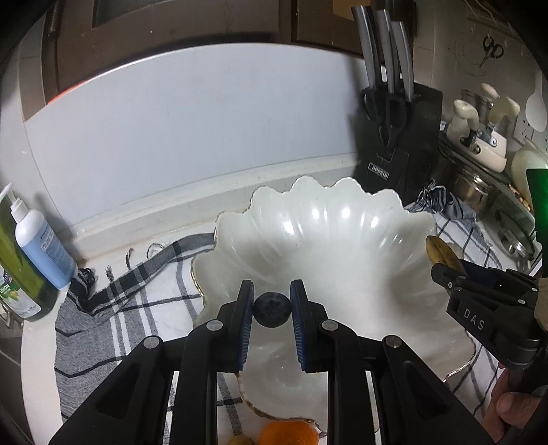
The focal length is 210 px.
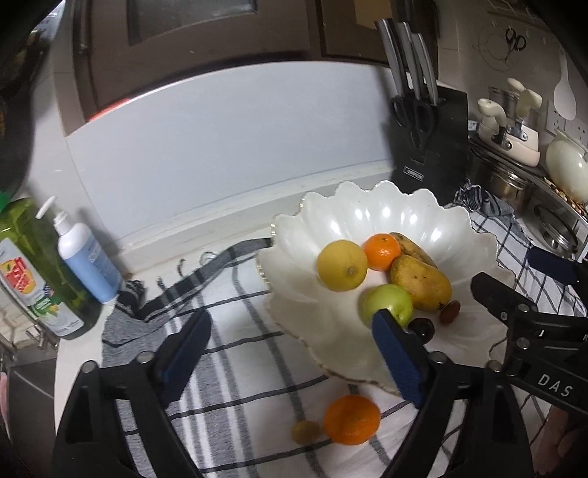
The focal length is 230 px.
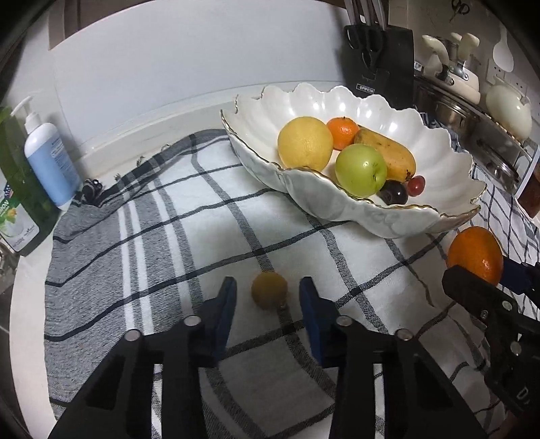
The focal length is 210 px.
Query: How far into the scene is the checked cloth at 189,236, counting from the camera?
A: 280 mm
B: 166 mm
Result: B
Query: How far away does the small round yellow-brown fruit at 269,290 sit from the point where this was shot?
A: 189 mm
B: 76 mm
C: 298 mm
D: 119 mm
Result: D
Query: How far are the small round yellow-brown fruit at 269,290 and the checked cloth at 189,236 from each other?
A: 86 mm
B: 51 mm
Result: A
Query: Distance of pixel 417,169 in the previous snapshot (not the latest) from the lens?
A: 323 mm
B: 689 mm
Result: A
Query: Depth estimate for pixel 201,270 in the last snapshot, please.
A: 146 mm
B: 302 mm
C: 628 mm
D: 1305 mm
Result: A
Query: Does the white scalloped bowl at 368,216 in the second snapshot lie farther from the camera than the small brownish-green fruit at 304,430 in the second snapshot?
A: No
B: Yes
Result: B
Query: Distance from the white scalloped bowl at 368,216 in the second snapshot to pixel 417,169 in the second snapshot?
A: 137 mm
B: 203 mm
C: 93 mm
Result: A
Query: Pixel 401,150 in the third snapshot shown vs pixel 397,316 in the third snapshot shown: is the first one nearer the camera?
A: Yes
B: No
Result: B
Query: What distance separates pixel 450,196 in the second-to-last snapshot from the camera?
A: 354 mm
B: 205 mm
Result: A
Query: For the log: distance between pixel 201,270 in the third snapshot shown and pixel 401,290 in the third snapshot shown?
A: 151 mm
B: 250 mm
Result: A
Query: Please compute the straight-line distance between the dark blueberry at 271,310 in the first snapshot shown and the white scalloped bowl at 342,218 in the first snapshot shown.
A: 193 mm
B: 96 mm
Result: A
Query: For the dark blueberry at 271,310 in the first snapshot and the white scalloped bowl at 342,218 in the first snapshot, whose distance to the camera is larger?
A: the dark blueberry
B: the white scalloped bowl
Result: B
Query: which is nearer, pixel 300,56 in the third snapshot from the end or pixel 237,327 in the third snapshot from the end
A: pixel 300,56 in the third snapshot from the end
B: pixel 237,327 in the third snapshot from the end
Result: B
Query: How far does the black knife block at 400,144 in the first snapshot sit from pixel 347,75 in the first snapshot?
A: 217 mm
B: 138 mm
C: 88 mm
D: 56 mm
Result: B
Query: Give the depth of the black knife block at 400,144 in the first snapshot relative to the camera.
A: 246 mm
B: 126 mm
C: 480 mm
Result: A
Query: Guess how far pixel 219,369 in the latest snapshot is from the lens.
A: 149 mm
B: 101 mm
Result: B
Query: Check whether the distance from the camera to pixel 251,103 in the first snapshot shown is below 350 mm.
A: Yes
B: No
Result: A
